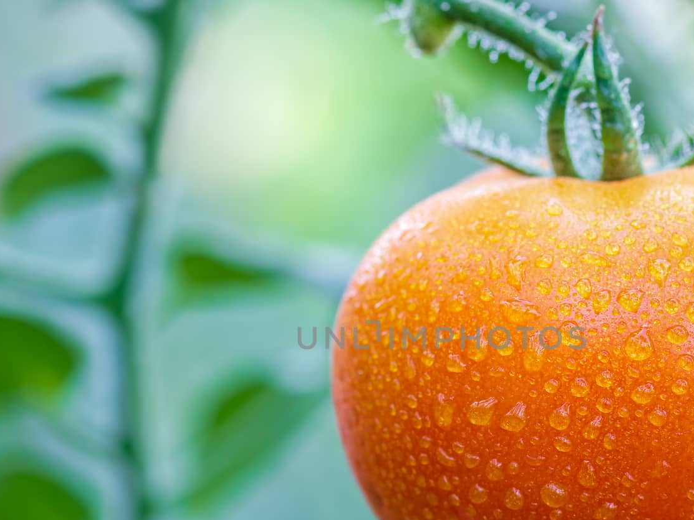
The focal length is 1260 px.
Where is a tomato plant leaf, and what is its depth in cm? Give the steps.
Location: (245, 434)
Edges: (188, 502), (287, 391)
Apparent size = sqrt((287 - 188)**2 + (502 - 391)**2) = 149 px
Real size ~ 3.1 cm
Depth = focal length * real size / apparent size = 1260 * 3.1 / 149 = 26.2 cm
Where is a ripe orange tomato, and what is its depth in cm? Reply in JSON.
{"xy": [634, 395], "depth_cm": 14.2}
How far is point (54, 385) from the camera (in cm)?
27.6
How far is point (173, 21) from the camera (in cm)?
25.3
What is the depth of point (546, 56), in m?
0.157
